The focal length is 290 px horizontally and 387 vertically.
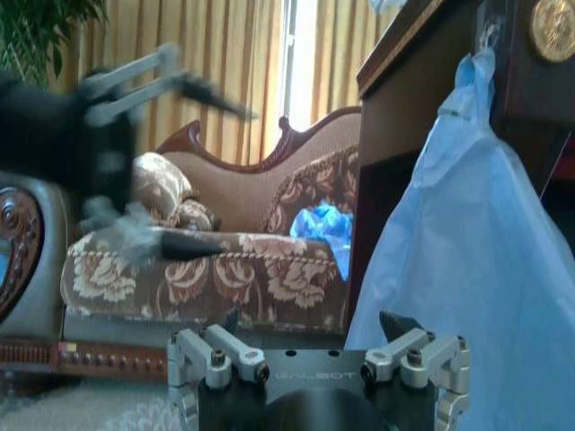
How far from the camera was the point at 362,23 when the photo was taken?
2523 mm

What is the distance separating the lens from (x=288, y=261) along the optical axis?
0.957 meters

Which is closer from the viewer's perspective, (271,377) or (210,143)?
(271,377)

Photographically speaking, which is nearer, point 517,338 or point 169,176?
point 517,338

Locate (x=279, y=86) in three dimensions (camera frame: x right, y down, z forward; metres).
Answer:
(-0.084, -0.846, 2.440)

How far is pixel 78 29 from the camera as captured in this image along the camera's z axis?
7.491 ft

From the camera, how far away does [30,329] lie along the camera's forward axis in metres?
0.944

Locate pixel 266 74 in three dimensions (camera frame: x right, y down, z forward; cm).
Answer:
(-19.6, -91.9, 242.4)

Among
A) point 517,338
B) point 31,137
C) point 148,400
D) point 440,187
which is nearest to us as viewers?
point 31,137

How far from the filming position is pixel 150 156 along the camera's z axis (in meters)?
1.455

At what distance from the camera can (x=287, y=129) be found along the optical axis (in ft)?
6.338

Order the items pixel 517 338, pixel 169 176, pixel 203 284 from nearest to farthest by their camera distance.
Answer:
1. pixel 517 338
2. pixel 203 284
3. pixel 169 176

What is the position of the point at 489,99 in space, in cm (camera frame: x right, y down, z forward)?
(17.6, -8.1, 25.6)

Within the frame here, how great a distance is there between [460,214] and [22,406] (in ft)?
4.241

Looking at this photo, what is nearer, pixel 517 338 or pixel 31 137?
pixel 31 137

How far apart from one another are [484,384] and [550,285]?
0.257 ft

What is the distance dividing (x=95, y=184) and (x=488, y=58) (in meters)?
0.334

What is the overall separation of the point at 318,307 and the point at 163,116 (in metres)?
2.137

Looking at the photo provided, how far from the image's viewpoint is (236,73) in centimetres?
240.5

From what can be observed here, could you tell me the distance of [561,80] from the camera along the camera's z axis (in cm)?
24.3

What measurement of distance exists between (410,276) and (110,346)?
1.032 m

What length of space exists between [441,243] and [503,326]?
2.66 inches

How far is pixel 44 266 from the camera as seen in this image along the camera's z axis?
93.8 centimetres
